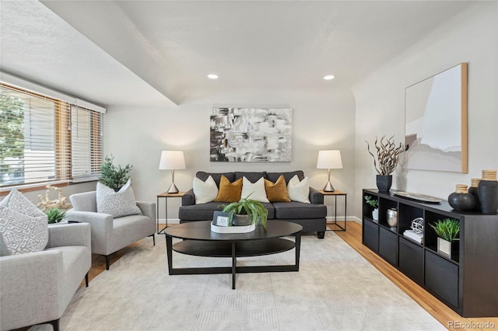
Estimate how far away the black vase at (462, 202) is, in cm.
210.4
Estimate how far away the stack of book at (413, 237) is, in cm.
262.1
